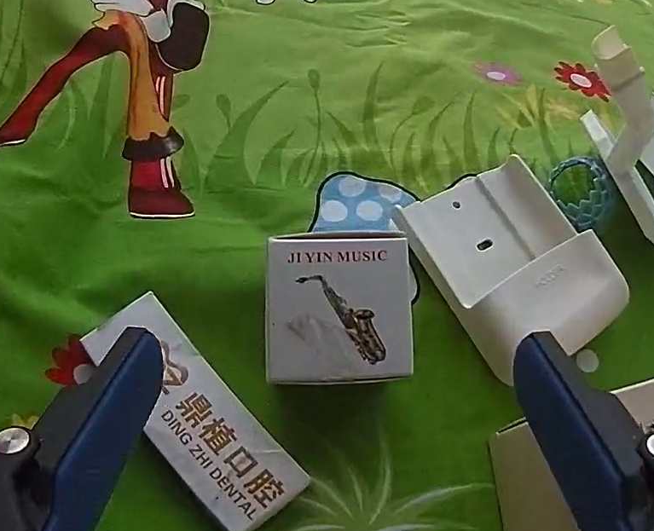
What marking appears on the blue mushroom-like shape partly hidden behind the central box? It is marked with pale, rounded spots.
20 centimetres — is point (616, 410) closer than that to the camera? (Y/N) Y.
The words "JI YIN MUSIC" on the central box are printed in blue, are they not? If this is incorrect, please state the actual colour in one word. Red
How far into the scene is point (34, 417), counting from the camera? 14.6 centimetres.
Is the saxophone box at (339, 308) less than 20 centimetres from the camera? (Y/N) Y.
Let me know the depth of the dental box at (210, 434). 15.0 centimetres.
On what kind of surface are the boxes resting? The boxes are resting on a green cloth-like covering printed with cartoon plants and a figure.
